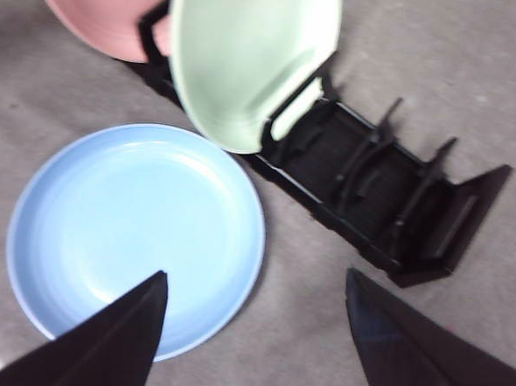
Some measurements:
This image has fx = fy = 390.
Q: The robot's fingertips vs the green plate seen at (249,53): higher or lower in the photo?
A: lower
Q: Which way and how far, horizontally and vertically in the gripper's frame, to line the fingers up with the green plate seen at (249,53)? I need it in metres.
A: 0.006 m left and 0.057 m up
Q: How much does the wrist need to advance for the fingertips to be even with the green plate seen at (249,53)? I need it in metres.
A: 0.269 m
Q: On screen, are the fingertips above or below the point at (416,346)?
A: above
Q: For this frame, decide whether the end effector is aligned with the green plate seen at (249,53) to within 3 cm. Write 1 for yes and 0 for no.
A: 0
